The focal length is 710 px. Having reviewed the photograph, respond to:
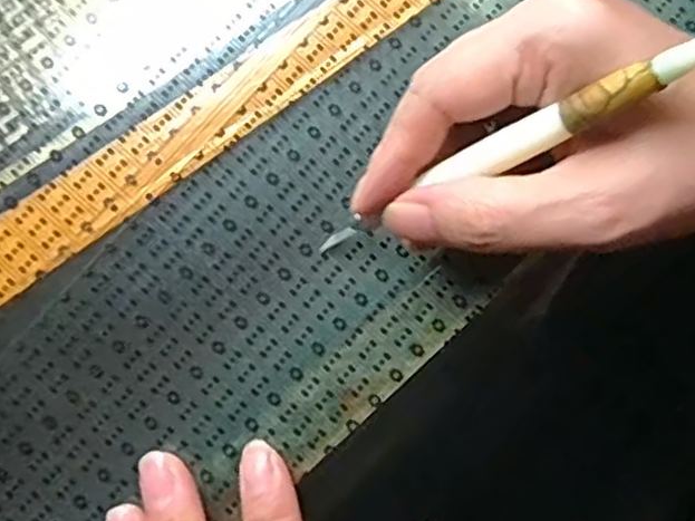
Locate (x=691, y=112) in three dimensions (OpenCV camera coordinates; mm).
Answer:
(87, -37, 170)

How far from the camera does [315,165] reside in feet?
0.771

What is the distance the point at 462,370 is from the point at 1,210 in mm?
273

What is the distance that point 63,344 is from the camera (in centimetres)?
23.9

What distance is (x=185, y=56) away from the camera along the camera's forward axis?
0.777 ft

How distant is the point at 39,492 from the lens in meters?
0.237

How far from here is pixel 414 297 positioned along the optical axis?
9.09 inches

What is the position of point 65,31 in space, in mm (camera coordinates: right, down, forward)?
(-93, -77, 239)

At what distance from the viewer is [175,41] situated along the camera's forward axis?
0.779 ft

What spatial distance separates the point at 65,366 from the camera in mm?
238

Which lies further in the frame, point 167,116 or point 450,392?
point 450,392

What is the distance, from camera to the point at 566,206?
0.175 meters

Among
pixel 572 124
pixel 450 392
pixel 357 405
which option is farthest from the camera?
pixel 450 392

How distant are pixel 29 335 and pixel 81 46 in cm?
9.5

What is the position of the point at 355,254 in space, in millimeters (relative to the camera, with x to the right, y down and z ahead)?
(3, -3, 233)

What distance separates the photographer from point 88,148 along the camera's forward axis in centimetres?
23.8

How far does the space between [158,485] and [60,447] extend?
0.036 metres

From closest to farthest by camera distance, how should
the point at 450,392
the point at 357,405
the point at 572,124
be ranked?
1. the point at 572,124
2. the point at 357,405
3. the point at 450,392

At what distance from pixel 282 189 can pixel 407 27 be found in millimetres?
69

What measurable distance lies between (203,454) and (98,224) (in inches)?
3.15

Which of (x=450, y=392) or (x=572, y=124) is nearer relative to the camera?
(x=572, y=124)

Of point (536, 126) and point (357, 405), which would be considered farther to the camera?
point (357, 405)

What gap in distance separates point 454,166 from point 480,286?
0.051m
